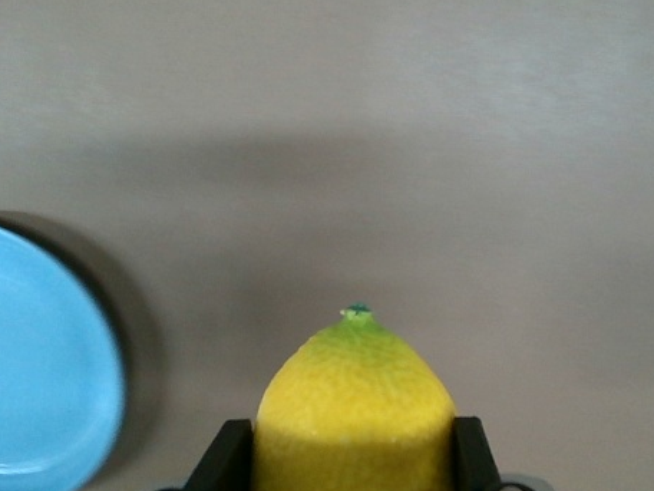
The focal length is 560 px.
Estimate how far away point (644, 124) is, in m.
0.313
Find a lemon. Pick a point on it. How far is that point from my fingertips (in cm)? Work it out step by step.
Where the fingertips would meet: at (352, 440), depth ≈ 16.4 cm
Lemon: at (353, 444), depth ≈ 12.5 cm
Ahead = object depth - fingertip depth = 12.5 - 16.4 = -3.9 cm
Right of the fingertips ≈ 0.3 cm
Down from the fingertips ≈ -1.3 cm
Distance = √(ahead² + right² + down²) = √((-3.9)² + 0.3² + (-1.3)²) = 4.1 cm
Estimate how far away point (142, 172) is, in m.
0.328
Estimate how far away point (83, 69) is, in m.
0.317
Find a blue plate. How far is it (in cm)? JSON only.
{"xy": [13, 365], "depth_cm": 34.4}
